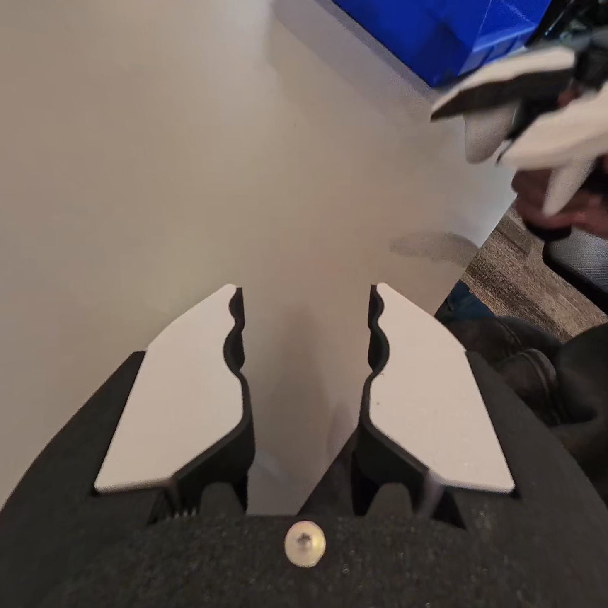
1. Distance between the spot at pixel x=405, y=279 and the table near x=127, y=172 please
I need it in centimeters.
~20.2cm
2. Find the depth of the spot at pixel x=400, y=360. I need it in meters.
~0.087m
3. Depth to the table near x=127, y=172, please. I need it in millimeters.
~219mm
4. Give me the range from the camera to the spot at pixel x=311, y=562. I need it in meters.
~0.048m
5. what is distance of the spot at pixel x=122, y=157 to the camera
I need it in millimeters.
~224mm
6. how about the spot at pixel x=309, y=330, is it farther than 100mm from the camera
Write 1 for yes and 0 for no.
1
